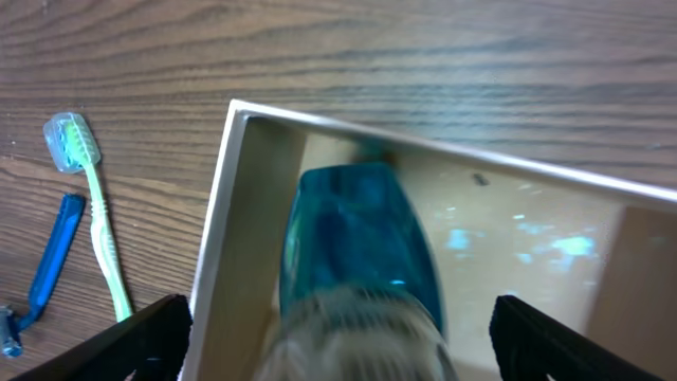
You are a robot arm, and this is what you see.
1. Would it be wrong to say the blue razor at (53, 264) is in the right half of the picture?
yes
2. Nudging the blue razor at (53, 264) so it sits further from the image's vertical centre line means moving it which way, left or right?
left
